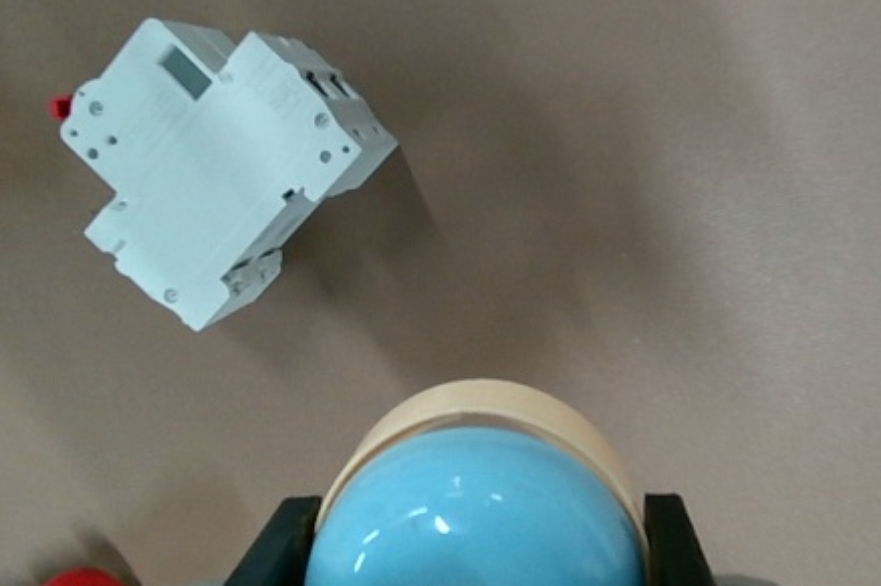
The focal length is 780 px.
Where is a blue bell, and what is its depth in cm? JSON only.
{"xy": [478, 582], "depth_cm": 11.7}
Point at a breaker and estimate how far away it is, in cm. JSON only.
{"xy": [224, 170], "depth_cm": 20.8}
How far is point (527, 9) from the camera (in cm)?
22.6
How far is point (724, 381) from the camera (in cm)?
23.9
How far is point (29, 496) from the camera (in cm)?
27.3
